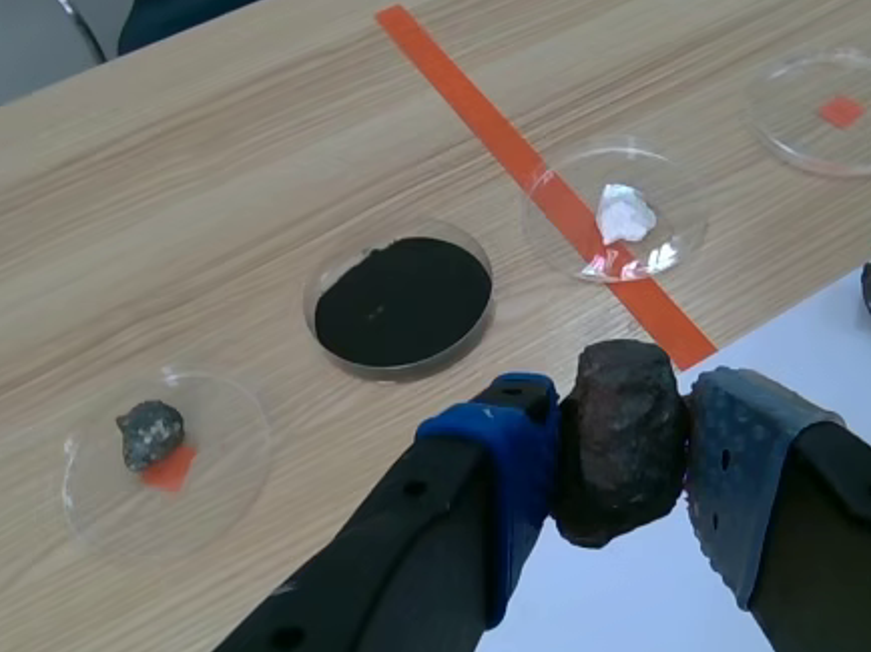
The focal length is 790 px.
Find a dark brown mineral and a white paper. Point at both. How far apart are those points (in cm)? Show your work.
Dark brown mineral: at (623, 434), depth ≈ 13.3 cm
White paper: at (623, 215), depth ≈ 37.7 cm
Gap in the image plane ≈ 9.9 cm
Depth gap = 37.7 - 13.3 = 24.4 cm
Distance = √(gap in the image plane² + depth gap²) = √(9.9² + 24.4²) = 26.3 cm
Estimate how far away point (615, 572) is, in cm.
30.3
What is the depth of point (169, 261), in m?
0.401
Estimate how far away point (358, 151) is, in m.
0.434
